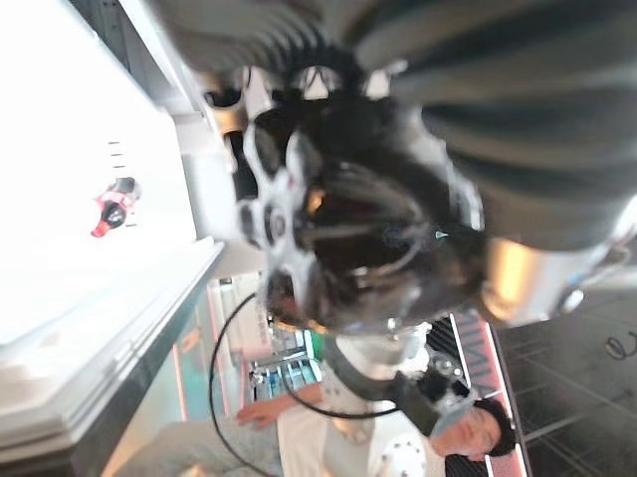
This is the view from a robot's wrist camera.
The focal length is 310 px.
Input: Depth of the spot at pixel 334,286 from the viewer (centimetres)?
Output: 7.7 centimetres
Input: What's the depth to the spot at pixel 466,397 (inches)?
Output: 7.4 inches
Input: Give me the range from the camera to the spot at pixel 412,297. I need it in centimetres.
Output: 7.6 centimetres
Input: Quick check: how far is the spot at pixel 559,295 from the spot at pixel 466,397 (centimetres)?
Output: 14.8 centimetres
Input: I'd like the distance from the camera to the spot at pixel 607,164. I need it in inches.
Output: 1.7 inches
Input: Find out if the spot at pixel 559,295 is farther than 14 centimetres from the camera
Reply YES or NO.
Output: NO
